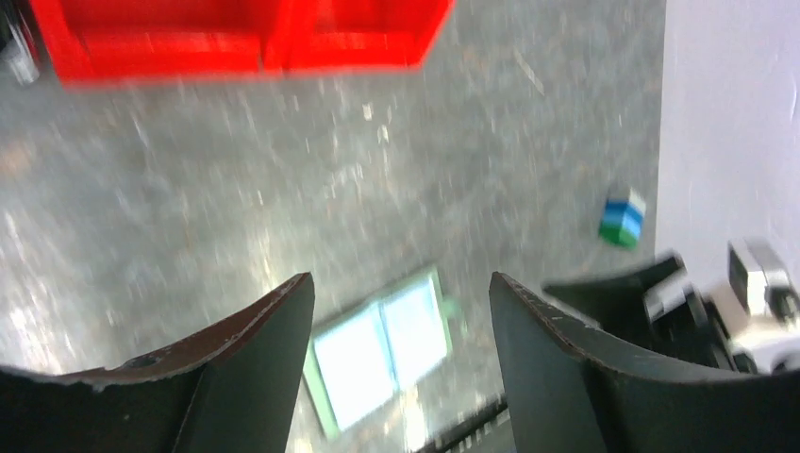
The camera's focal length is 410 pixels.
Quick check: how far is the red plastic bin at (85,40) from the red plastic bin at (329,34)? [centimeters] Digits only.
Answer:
13.5
